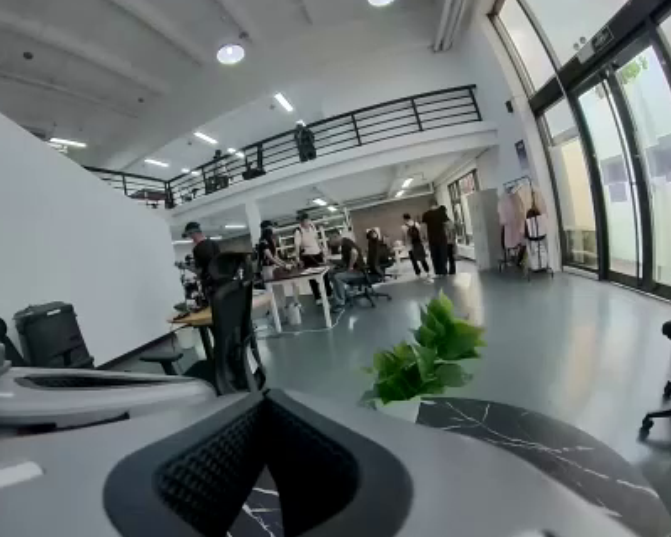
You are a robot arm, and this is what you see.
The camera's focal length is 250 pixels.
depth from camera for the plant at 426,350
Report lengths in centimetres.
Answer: 46.6 cm
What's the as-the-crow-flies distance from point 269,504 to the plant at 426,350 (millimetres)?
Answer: 391 mm
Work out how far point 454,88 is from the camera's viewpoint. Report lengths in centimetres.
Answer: 434.4 cm
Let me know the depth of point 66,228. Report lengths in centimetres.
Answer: 185.9 cm
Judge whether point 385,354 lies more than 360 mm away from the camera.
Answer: Yes
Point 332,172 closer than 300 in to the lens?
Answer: Yes
